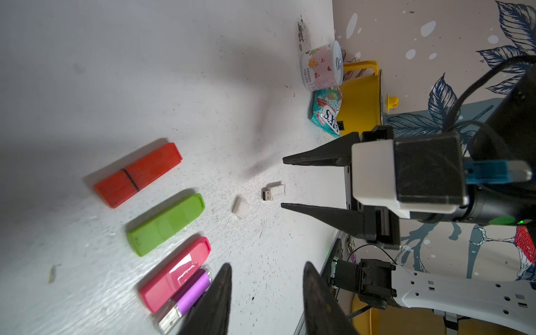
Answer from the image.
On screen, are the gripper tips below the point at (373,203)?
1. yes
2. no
1.

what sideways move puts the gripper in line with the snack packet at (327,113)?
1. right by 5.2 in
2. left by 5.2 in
1.

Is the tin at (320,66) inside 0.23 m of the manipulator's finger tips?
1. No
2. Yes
1.

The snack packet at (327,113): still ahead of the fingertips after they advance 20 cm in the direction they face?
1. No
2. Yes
2.

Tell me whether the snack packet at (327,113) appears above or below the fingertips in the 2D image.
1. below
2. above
2.

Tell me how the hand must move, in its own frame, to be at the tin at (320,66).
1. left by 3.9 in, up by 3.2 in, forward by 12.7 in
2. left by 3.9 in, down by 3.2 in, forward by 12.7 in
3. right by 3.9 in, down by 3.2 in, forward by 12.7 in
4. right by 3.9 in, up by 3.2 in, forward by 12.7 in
4.

